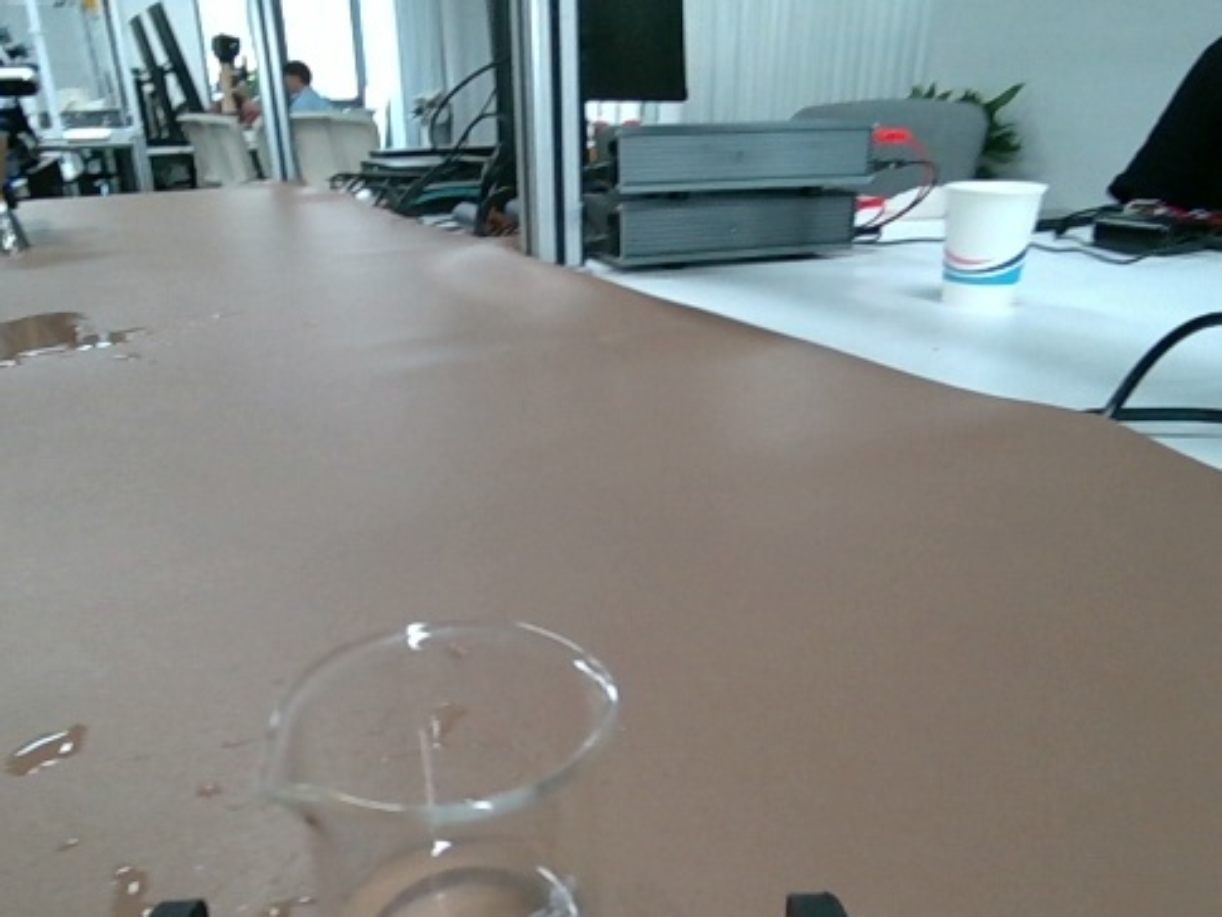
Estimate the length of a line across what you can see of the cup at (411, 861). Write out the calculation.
Real size ≈ 5.7 cm
Endpoints: (313, 856), (595, 873)
Size in pixels = √((595 − 313)² + (873 − 856)²) = 283 px
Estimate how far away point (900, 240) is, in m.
1.02
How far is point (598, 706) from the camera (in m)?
0.25
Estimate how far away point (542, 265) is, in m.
0.85
